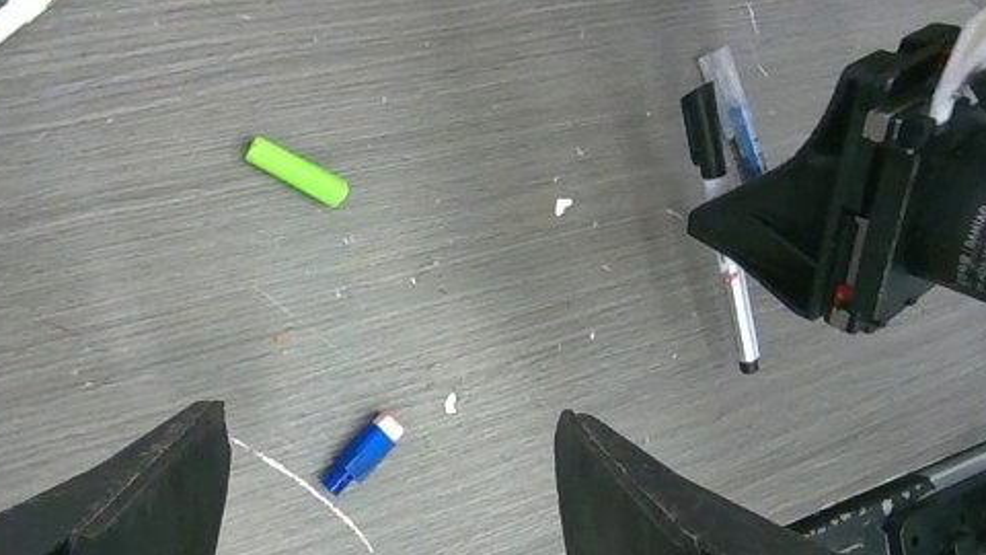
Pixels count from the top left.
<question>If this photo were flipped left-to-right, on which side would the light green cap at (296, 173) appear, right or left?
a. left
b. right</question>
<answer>b</answer>
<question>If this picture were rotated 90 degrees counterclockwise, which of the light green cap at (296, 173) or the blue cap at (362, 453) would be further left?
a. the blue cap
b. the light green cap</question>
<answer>b</answer>
